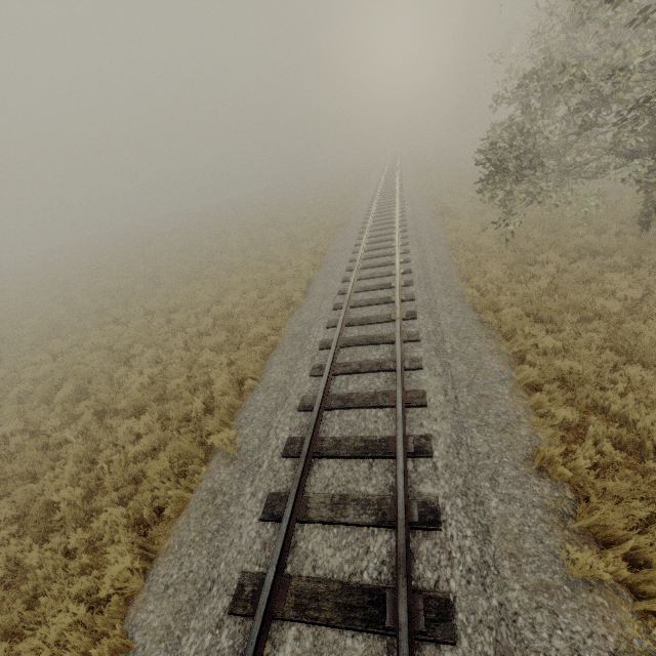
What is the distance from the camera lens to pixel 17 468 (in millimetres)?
7277

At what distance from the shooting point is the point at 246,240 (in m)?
23.7

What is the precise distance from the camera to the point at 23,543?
6.00m

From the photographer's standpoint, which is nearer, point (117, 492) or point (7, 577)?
point (7, 577)

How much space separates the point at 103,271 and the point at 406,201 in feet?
76.9

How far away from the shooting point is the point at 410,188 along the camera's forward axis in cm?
2731

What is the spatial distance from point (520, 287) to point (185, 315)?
39.5ft

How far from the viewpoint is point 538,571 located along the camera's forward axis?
12.0 ft

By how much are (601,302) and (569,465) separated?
4.93 metres

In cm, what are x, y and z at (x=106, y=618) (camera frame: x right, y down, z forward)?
(-293, 384, 433)

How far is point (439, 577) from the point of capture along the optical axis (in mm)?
3697

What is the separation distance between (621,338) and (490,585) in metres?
5.93

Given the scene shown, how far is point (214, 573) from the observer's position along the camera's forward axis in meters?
4.36

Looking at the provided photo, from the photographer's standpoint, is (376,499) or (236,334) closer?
(376,499)

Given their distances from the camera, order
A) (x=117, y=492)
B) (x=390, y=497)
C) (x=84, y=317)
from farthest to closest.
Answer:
(x=84, y=317)
(x=117, y=492)
(x=390, y=497)

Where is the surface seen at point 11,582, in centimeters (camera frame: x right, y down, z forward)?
(-508, 409, 527)

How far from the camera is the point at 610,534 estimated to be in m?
3.97

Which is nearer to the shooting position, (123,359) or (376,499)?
(376,499)

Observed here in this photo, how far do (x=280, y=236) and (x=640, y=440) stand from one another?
21.1 meters

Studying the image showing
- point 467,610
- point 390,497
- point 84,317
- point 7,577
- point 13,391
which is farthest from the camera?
point 84,317

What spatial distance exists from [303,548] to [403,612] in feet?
4.74

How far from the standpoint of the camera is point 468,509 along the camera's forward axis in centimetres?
430

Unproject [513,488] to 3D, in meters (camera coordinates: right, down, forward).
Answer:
(2.54, 2.21, 4.51)
